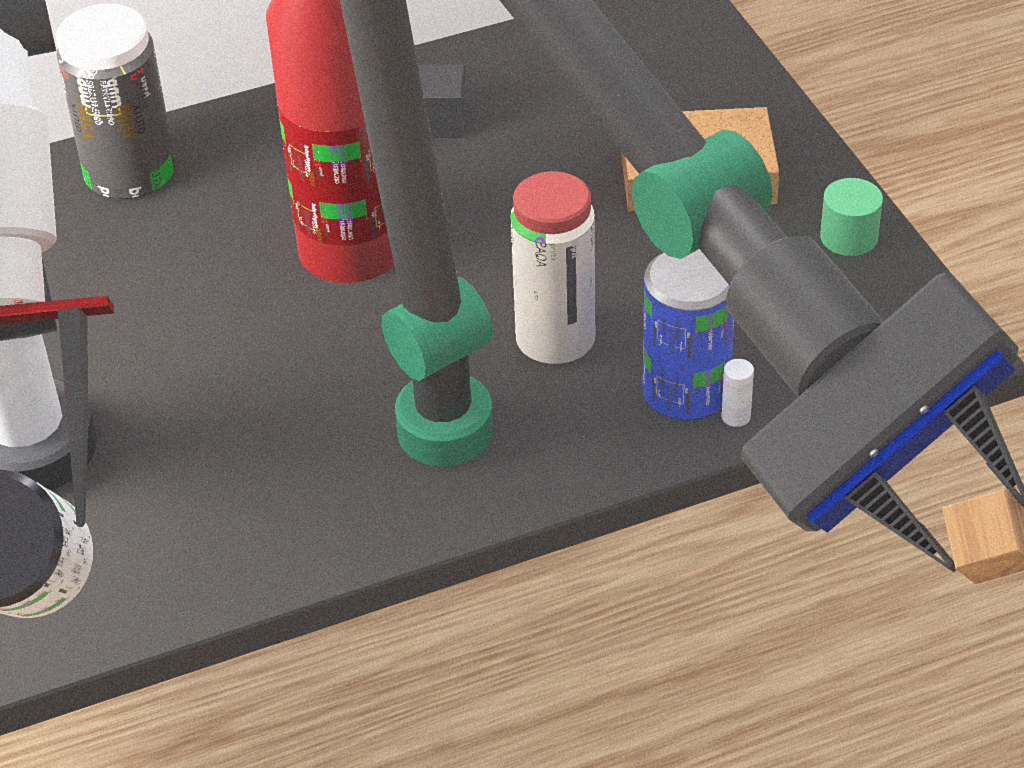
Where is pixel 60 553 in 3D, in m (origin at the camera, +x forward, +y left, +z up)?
(1.172, 0.240, -0.090)

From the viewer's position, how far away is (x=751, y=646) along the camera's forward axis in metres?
2.383

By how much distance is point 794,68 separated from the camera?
3.087 meters

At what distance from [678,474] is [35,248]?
556mm

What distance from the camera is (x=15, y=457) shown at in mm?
1596

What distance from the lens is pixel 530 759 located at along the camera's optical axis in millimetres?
2290

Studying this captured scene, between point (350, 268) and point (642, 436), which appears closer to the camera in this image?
point (642, 436)

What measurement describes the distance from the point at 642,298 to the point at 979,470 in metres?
0.935

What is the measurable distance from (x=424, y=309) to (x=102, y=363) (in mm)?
315

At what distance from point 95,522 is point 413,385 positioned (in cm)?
25.0

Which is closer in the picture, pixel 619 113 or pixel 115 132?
pixel 619 113

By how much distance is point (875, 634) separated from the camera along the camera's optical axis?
2389 millimetres

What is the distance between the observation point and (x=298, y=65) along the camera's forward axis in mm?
1616

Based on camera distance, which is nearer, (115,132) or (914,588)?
(115,132)

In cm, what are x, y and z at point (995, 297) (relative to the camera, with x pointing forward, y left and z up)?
(275.1, -60.3, 10.8)

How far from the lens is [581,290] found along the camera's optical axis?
5.385 feet

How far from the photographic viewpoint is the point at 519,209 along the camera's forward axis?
1597mm
